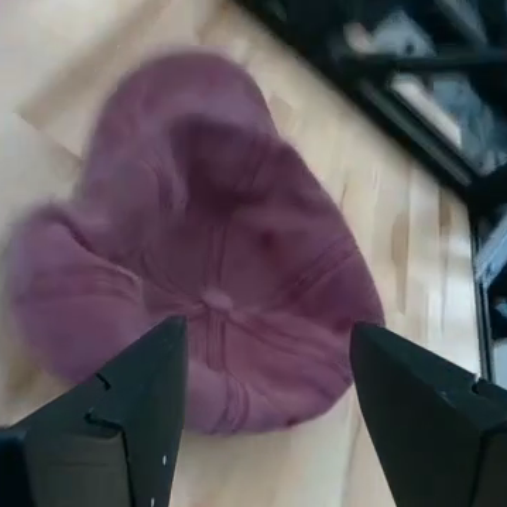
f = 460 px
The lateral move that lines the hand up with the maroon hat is 3.5 cm left.
